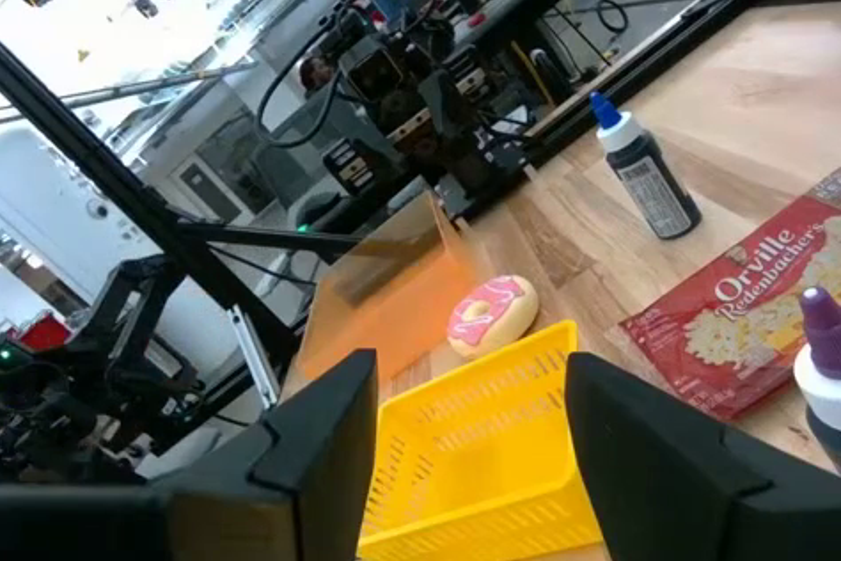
How far does the TCP still need to travel forward to reach the level of the yellow basket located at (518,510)? Tell me briefly. Still 11 centimetres.
Report the horizontal and vertical correction that brings the gripper in line with the yellow basket. Reply in plain English. 4 centimetres to the right and 14 centimetres down in the end effector's frame.
From the wrist camera, does the donut show up left or right of the gripper? Answer in a sentence. I'm going with right.
How close are the fingertips to the bottle located at (664,203), distance-wise? Tell me briefly. Looks like 35 centimetres.
Measured only along the gripper's pointing direction, how far away from the fingertips is the donut? Tell me briefly. 32 centimetres forward.
